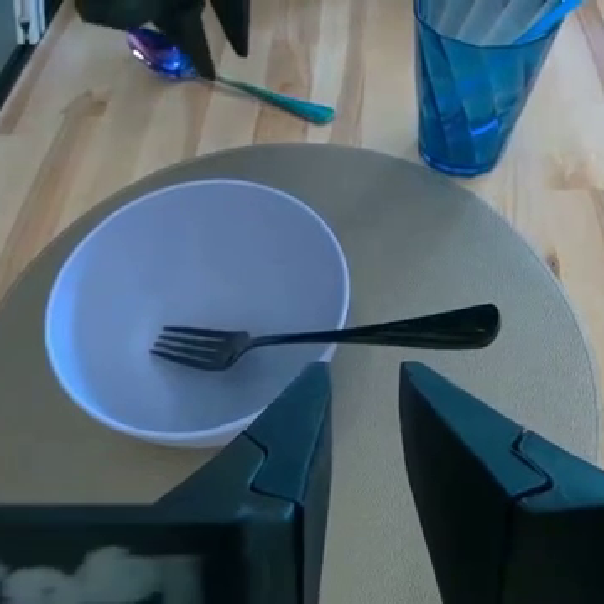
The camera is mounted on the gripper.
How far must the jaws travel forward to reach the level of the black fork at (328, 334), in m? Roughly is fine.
About 0.13 metres.
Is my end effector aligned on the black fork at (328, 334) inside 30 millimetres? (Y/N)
N.
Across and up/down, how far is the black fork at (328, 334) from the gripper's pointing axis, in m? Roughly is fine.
Left: 0.01 metres, then down: 0.05 metres.
